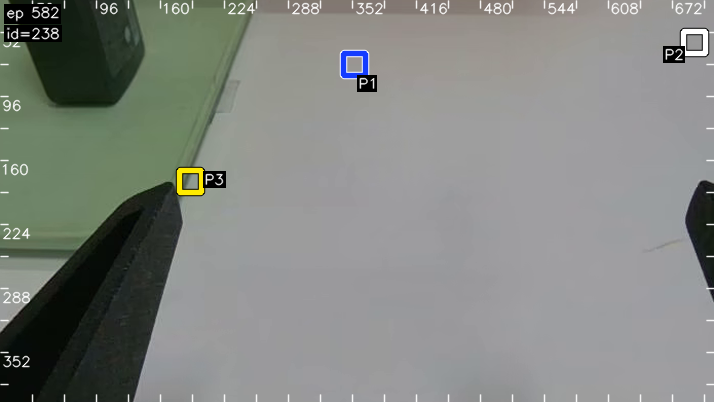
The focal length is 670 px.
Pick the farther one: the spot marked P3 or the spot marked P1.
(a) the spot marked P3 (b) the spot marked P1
b
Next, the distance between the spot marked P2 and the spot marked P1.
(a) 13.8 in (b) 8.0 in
b
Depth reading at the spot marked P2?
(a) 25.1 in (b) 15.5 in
b
